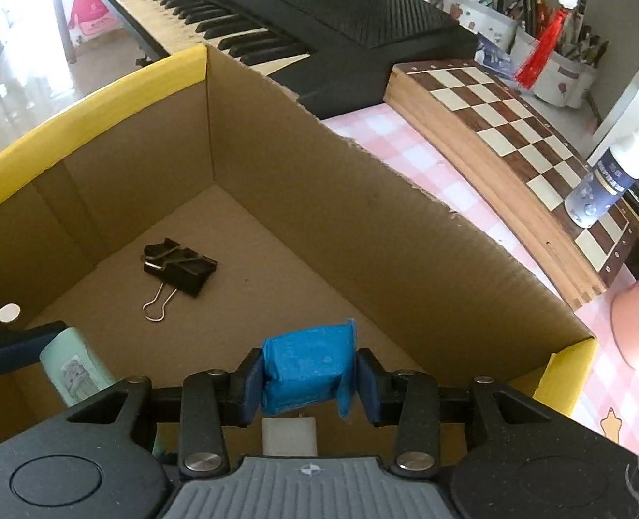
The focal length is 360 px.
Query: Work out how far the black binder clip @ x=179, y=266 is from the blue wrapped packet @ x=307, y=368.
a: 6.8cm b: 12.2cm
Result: b
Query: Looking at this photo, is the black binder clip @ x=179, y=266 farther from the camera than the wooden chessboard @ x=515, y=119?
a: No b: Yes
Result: a
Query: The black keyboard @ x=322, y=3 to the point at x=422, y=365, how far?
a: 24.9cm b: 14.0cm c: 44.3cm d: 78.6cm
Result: c
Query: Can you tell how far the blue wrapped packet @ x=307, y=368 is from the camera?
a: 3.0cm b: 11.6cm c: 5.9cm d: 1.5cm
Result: b
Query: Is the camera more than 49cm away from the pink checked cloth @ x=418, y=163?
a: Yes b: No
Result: b
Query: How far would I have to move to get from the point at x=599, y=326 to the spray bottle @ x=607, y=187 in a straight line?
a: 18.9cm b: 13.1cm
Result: b
